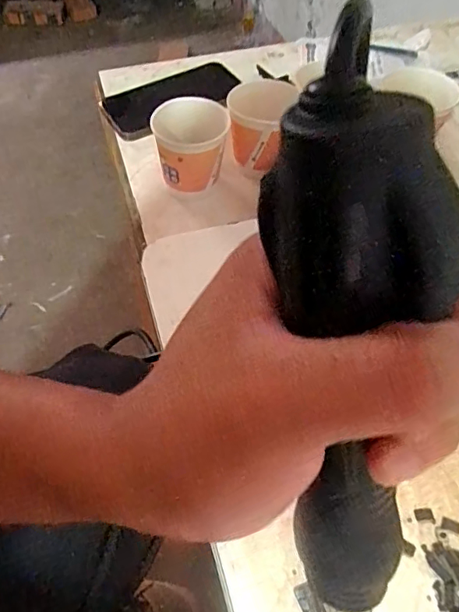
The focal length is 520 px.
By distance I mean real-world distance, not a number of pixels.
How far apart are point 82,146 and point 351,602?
1.579 meters

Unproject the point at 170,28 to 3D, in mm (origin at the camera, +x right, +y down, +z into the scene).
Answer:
(-253, -1183, 2109)

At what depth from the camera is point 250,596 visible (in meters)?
0.291

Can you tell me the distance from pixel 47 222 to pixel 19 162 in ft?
0.937

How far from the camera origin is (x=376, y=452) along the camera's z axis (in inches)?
6.12

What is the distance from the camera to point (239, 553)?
302 millimetres

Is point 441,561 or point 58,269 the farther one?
point 58,269

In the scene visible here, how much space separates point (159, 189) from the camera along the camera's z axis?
0.489m

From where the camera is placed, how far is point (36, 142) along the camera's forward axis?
157.5cm

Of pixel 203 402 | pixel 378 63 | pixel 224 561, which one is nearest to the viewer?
pixel 203 402

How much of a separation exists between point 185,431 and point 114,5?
2268 millimetres

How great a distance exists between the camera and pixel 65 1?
1924 mm

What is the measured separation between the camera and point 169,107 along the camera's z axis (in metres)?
0.459

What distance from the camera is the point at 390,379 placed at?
0.115 metres

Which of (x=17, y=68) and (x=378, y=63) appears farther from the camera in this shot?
(x=17, y=68)

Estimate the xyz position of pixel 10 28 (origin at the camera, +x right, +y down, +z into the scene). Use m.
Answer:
(-0.834, -1.059, 1.838)

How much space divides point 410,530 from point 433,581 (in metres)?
0.026

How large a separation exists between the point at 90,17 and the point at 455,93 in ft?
6.241

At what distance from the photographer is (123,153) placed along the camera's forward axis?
526mm

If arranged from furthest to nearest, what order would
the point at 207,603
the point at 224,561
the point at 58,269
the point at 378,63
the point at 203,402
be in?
the point at 58,269
the point at 207,603
the point at 378,63
the point at 224,561
the point at 203,402

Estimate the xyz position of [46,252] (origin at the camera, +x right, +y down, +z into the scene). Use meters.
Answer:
(-0.488, -0.143, 1.330)

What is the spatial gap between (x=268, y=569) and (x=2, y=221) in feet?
4.347

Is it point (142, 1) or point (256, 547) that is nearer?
point (256, 547)
